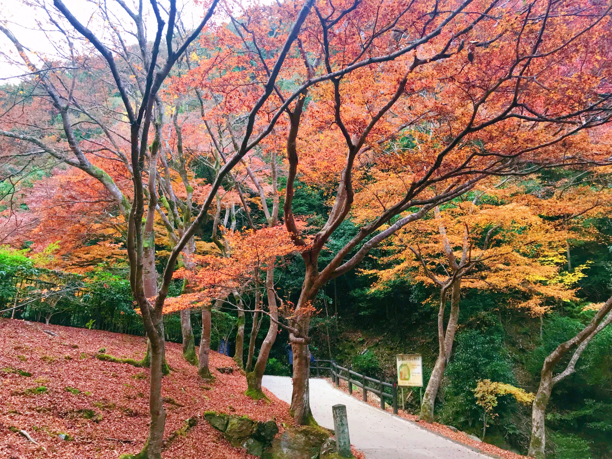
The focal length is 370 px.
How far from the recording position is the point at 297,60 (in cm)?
605

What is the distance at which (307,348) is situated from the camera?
267 inches

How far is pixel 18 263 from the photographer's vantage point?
25.4 feet

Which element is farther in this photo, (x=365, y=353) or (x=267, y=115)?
(x=365, y=353)

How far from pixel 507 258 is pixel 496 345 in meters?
2.81

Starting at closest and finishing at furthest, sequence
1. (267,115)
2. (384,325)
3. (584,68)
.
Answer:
(584,68) → (267,115) → (384,325)

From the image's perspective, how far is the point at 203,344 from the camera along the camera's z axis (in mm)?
8953

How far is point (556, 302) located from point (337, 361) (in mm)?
9543

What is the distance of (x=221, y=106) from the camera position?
7.12 metres

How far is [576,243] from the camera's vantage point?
14.1 meters

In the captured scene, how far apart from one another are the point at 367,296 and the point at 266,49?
1351cm

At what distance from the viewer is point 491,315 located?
1371 cm

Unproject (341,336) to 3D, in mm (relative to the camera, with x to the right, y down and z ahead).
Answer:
(1763, 5336, 18344)

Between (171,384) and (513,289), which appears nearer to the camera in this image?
(171,384)

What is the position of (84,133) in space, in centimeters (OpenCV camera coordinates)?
(-603, -262, 998)

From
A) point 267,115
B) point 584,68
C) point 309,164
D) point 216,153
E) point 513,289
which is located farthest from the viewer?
point 513,289

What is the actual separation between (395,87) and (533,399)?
10.4 metres

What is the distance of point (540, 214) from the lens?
1259cm

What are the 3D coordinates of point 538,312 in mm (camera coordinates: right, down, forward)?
(7529, 2675, 11852)

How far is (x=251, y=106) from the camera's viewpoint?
6348 mm

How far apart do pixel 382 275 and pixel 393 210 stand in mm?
7419

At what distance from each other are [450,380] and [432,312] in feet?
17.2
